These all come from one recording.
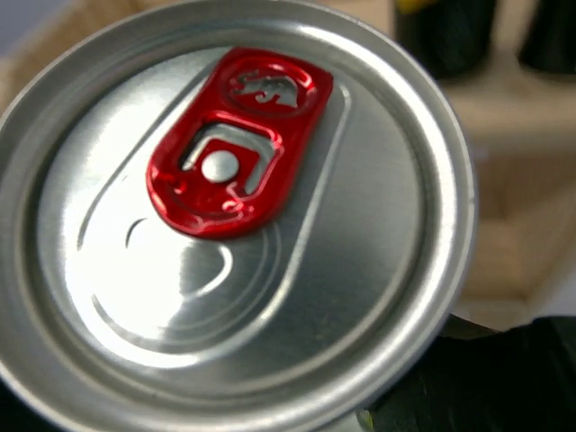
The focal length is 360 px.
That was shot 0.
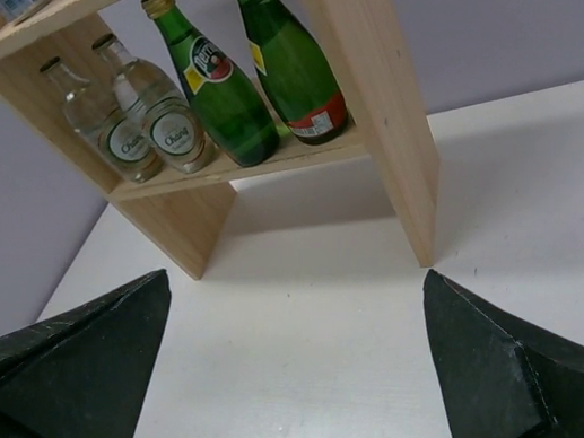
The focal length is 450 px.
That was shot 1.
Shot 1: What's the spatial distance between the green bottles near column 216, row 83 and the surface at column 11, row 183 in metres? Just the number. 0.688
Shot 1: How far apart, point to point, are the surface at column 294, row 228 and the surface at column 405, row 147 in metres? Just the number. 0.272
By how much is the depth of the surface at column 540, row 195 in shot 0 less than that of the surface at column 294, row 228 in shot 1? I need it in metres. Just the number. 0.423
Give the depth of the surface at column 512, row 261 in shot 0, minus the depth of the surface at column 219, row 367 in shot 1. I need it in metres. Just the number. -0.258
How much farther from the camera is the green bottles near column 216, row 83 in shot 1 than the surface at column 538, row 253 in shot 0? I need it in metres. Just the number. 0.127
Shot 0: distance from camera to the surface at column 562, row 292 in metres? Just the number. 0.316
